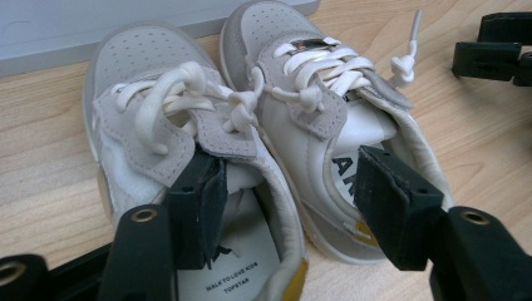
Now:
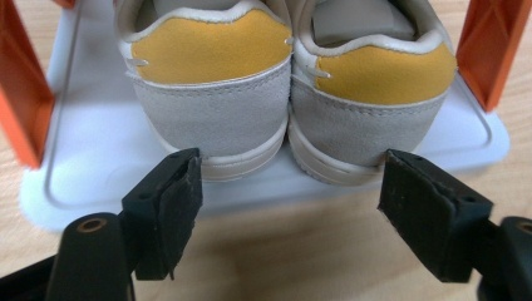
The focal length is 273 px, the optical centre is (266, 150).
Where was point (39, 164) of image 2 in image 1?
out of view
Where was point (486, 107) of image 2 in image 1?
out of view
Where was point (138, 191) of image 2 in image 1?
on the gripper
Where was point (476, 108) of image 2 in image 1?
out of view
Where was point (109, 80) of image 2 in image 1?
out of view
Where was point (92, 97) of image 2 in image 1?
out of view
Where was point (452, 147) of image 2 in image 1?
out of view
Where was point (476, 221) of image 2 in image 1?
on the gripper
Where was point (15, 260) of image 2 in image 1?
out of view
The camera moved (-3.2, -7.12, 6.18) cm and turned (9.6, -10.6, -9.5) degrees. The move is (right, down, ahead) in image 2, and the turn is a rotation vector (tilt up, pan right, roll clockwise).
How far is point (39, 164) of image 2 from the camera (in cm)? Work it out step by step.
In image 1: out of view, so can't triangulate
Depth ≈ 12.0 cm
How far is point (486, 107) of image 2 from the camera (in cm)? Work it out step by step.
In image 1: out of view, so can't triangulate
Depth ≈ 15.3 cm
